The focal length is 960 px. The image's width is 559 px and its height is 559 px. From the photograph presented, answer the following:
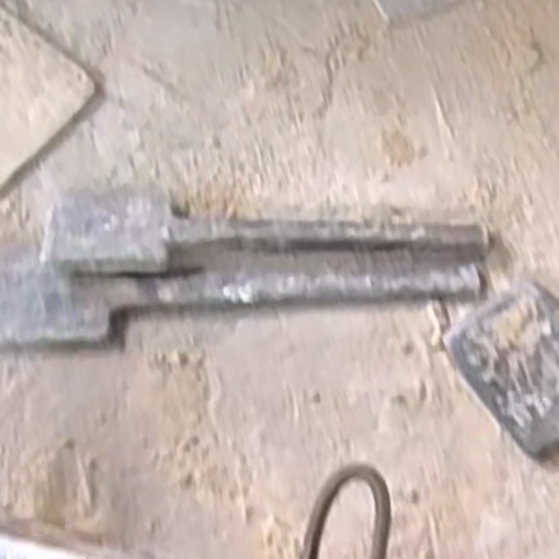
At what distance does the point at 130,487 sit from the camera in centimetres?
57.7

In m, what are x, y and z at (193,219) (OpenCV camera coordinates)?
(-0.056, -0.040, 0.627)

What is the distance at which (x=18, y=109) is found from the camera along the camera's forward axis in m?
0.659

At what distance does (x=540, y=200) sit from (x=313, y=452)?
0.730ft

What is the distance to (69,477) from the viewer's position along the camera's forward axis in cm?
58.1

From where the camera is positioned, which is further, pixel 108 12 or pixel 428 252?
pixel 108 12

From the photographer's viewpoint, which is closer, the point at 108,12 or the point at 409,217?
the point at 409,217

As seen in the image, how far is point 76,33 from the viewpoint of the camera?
0.683 m

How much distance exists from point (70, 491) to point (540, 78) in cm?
41.0

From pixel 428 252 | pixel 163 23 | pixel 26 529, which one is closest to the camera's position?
pixel 26 529

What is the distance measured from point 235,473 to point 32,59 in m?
0.323

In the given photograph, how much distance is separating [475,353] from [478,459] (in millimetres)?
63

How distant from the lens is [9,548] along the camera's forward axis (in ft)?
1.459

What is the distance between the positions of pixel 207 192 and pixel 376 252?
0.399 ft

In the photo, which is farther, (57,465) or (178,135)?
(178,135)

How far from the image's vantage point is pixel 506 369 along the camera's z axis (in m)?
0.576

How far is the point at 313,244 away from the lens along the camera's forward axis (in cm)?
60.6

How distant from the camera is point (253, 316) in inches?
23.91

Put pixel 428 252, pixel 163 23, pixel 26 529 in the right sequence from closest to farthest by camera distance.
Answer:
pixel 26 529
pixel 428 252
pixel 163 23

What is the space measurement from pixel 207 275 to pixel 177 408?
8.6 centimetres

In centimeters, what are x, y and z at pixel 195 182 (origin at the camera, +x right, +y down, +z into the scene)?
(-5.7, -6.6, 64.5)

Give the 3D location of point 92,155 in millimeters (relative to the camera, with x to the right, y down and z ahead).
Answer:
(-128, -85, 654)

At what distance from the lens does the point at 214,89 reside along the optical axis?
2.172ft
